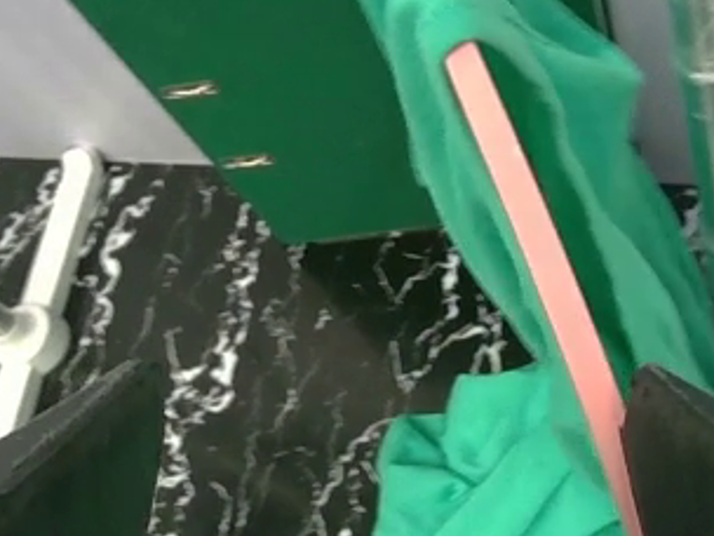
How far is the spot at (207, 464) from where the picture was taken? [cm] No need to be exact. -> It's about 68 centimeters away.
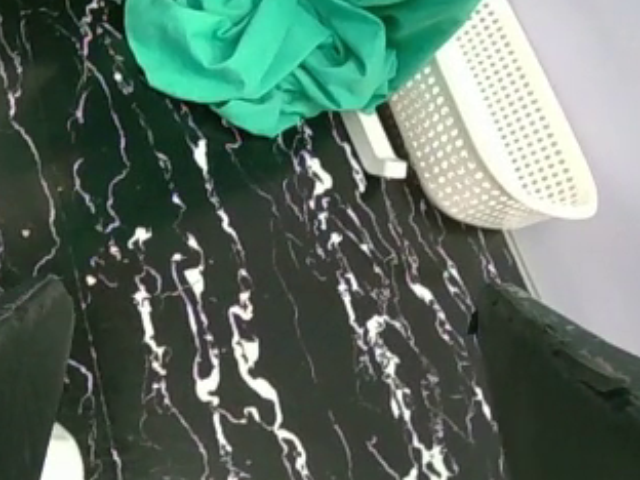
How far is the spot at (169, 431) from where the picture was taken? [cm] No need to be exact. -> It's about 48 centimeters away.
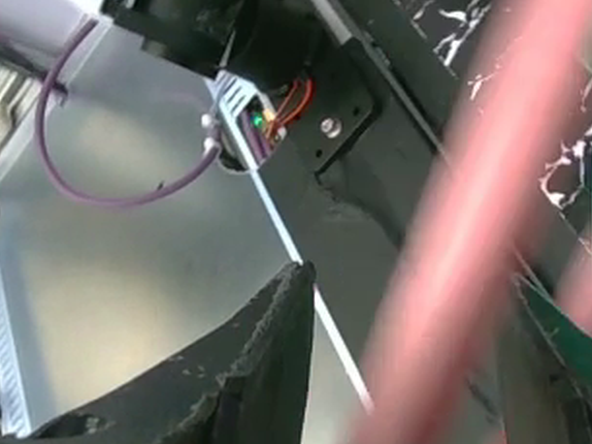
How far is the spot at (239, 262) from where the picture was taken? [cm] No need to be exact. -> It's about 57 centimeters away.
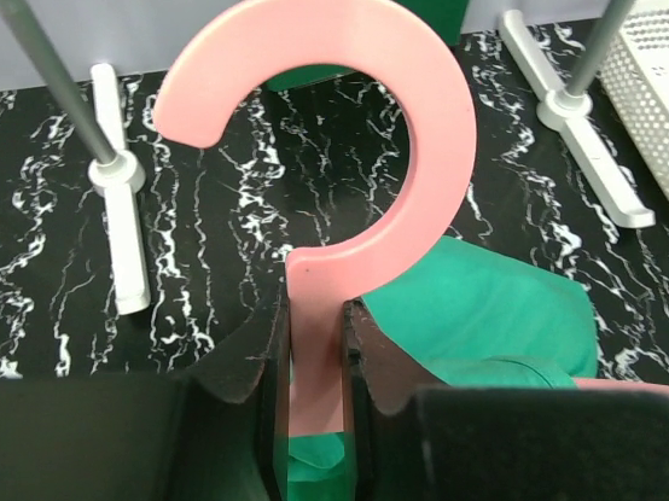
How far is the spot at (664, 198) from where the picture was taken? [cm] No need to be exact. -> It's about 55 centimeters away.
